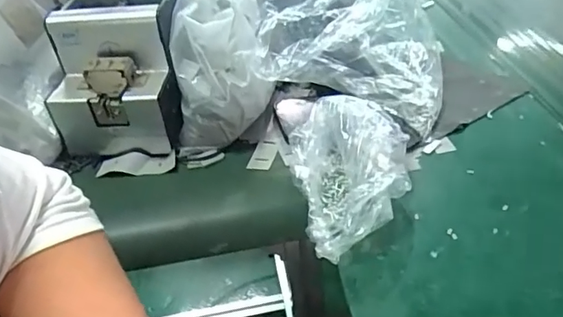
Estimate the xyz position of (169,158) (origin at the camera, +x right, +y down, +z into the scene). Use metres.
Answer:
(-0.125, 0.000, 0.570)

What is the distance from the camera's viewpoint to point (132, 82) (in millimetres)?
553

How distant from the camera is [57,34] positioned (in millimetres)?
573

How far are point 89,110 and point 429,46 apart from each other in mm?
456

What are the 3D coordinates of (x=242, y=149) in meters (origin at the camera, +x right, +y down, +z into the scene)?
(-0.043, -0.010, 0.574)

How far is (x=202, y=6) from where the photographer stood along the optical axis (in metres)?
0.585

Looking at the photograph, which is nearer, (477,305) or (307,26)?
(477,305)

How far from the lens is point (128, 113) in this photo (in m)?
0.546

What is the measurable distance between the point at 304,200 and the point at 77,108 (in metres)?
0.280

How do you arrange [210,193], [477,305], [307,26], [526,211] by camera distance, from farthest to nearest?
[307,26] > [210,193] > [526,211] > [477,305]

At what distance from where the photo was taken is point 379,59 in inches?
26.14

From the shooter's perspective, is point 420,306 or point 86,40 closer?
point 420,306

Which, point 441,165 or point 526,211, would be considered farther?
point 441,165

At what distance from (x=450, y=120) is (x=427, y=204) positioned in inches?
5.41

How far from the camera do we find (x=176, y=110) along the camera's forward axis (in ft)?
1.873

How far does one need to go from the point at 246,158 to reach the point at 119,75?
0.160 meters

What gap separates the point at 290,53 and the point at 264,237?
0.703ft

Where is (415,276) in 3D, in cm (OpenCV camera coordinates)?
(11.2, 9.9, 42.8)

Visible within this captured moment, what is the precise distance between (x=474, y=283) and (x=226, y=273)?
39.74 inches

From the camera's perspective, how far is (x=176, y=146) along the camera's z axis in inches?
22.20

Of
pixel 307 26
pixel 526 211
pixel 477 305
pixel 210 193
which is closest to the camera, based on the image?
pixel 477 305

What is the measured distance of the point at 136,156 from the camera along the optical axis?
573mm

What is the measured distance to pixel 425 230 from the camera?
0.468m
